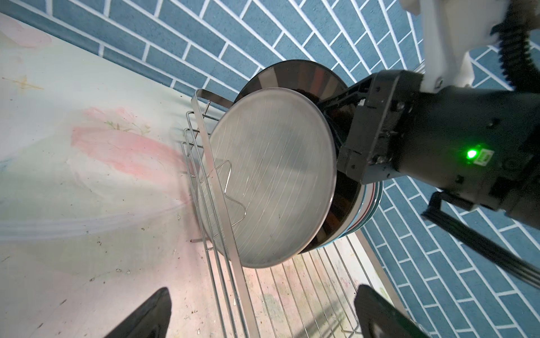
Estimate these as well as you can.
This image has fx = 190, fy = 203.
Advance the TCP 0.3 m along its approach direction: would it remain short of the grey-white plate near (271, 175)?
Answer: no
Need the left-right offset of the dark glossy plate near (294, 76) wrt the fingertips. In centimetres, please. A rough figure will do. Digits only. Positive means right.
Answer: +4
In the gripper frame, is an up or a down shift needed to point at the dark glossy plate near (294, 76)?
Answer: up
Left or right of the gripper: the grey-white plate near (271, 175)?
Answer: right
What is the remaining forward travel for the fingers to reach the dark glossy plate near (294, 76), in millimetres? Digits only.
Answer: 181
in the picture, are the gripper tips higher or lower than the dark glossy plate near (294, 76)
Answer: lower
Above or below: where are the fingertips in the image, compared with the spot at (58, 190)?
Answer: below
